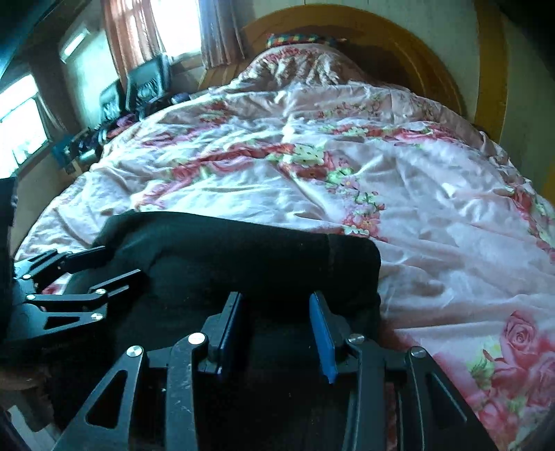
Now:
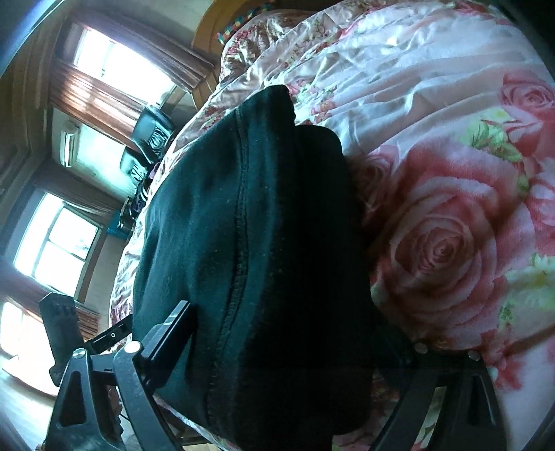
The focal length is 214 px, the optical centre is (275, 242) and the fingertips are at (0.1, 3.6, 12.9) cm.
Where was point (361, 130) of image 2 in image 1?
[396, 302]
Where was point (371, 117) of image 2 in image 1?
[411, 290]
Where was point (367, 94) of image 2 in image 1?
[415, 249]
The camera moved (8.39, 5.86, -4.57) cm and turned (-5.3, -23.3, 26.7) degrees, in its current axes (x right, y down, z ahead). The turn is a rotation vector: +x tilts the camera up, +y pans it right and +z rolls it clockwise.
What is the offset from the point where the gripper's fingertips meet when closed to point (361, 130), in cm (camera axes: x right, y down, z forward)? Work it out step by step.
Same point in image 1: (396, 302)
Lens distortion: too large to triangulate
Estimated depth ≈ 13.7 cm
Right of the camera ≈ 6.5 cm
Down from the camera ≈ -8.5 cm
Offset = (right, down, depth) - fingertips = (6.5, -8.5, 13.7) - (0.1, 3.6, 12.9) = (6.4, -12.1, 0.8) cm
Would the fingertips close on that exact spot? no
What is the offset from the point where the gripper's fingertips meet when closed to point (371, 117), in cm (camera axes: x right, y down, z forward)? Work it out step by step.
Same point in image 1: (411, 290)
Lens distortion: too large to triangulate
Estimated depth ≈ 13.4 cm
Right of the camera ≈ 7.5 cm
Down from the camera ≈ -9.8 cm
Offset = (right, down, depth) - fingertips = (7.5, -9.8, 13.4) - (0.1, 3.6, 12.9) = (7.4, -13.4, 0.5) cm
Would the fingertips close on that exact spot? no
